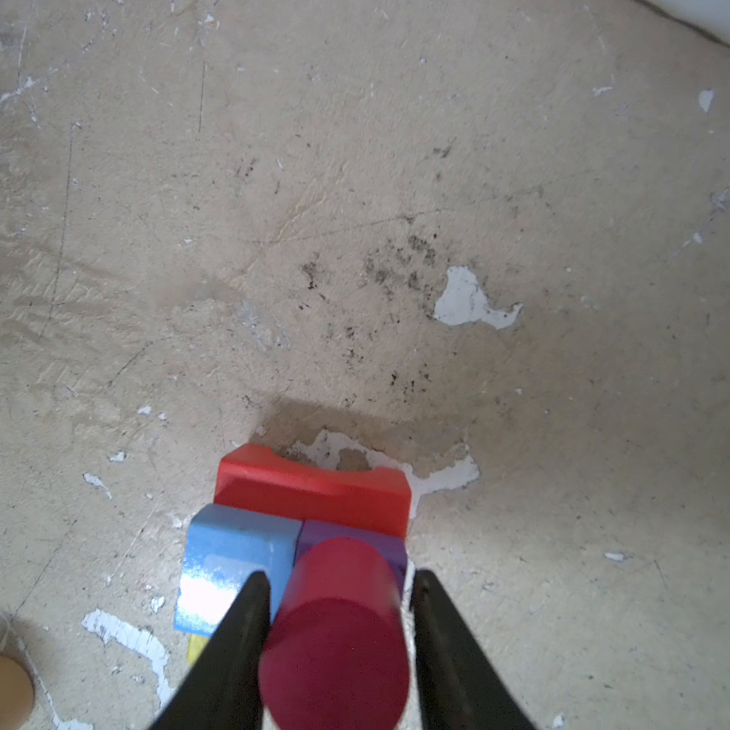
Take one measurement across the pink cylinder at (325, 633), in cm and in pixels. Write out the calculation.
Physical span ≈ 2.6 cm
Opposite edges: (269, 633), (403, 633)
Apparent span = 403 − 269 = 134 px
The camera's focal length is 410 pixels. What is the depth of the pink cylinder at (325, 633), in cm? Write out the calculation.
Distance = focal length × physical span / apparent span = 410 × 2.6 / 134 = 8.0 cm
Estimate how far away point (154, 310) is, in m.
0.160
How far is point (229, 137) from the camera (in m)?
0.160
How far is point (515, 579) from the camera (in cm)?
15.0
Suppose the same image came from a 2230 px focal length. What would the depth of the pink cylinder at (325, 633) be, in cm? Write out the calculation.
Distance = focal length × physical span / apparent span = 2230 × 2.6 / 134 = 43.3 cm
